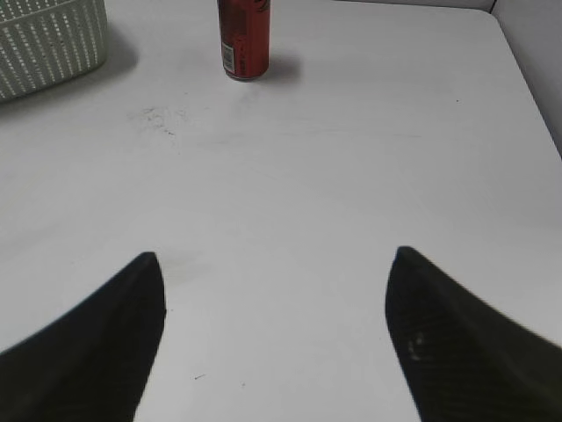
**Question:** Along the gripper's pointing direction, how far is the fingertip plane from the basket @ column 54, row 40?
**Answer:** about 14.8 in

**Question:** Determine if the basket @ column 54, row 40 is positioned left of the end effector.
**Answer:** yes

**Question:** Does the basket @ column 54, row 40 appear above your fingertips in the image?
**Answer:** yes

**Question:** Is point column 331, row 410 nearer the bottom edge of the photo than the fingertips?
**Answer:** yes

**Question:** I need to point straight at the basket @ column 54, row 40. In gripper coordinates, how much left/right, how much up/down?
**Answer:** left: 8.7 in; up: 1.3 in

